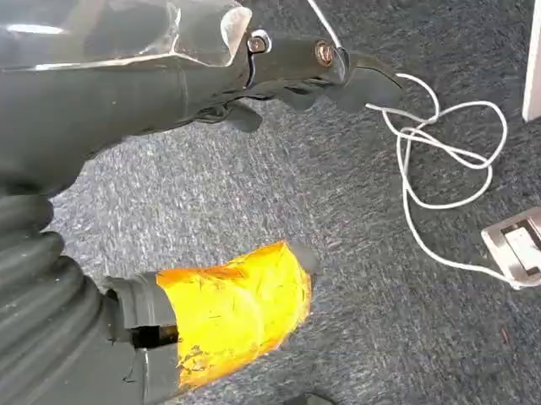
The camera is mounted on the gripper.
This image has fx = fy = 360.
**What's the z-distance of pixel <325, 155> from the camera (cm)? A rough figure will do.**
73

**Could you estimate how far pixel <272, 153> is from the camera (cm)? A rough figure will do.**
77

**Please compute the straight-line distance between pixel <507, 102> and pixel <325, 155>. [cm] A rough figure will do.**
36

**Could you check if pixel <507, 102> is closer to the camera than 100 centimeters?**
yes

